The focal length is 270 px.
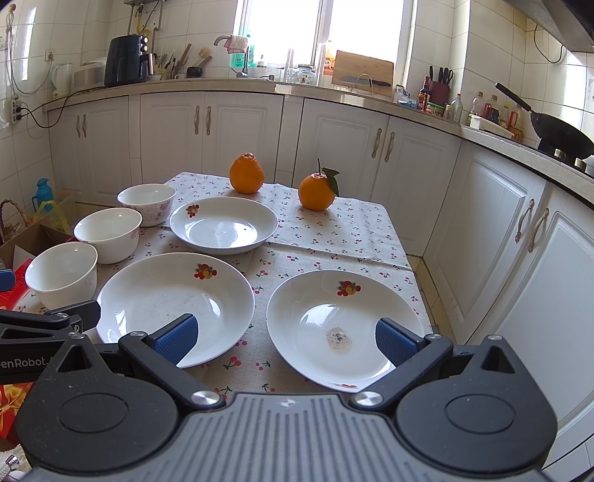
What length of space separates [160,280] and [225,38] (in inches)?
59.43

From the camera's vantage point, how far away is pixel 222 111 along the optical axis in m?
1.14

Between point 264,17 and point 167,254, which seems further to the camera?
point 264,17

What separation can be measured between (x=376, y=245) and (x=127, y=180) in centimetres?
145.9

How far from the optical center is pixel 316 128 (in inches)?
44.82

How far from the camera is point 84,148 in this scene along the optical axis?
127.8 cm

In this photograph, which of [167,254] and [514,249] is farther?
[514,249]

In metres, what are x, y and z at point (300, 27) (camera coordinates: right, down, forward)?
(0.080, -1.453, 1.323)

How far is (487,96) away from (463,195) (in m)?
0.70

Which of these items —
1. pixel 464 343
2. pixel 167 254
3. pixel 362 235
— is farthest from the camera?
pixel 464 343

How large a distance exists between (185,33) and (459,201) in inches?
74.63

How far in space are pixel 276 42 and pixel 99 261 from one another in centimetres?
173.1

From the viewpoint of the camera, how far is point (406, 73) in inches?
51.98

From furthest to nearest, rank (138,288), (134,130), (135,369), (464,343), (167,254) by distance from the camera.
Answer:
(134,130), (464,343), (167,254), (138,288), (135,369)

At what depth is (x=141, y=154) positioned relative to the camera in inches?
50.58

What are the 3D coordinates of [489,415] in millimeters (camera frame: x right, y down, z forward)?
(45, 36, 41)

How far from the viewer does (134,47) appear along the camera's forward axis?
3.261ft

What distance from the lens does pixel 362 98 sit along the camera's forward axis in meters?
1.00

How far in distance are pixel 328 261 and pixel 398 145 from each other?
37.34 inches

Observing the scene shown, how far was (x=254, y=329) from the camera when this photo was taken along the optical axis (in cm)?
30.5

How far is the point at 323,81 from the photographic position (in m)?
1.39

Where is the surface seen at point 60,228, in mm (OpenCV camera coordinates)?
(-1152, -131, 1048)

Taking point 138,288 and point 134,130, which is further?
point 134,130
